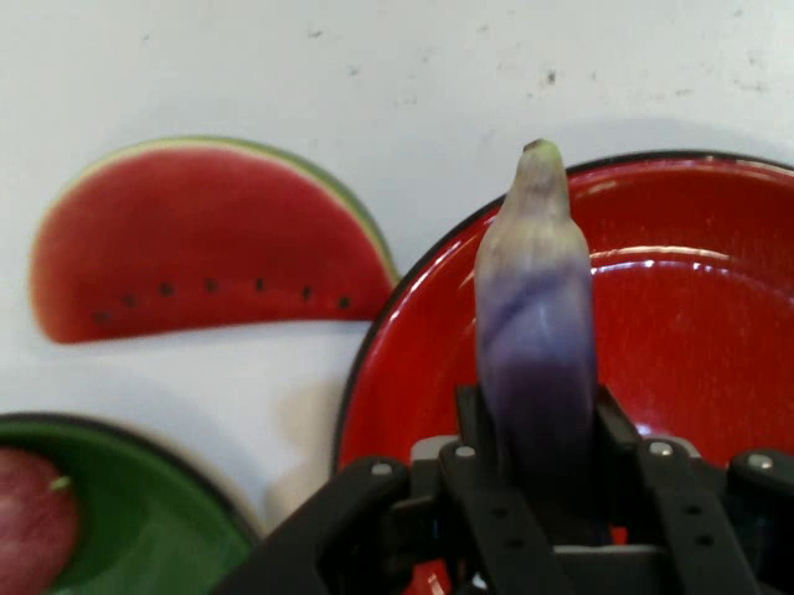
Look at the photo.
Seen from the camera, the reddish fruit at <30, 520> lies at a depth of 269 mm.
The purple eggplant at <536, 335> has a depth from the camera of 148 mm.
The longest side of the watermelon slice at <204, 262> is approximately 135 mm.
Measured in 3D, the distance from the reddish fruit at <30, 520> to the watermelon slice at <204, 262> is 111 mm.
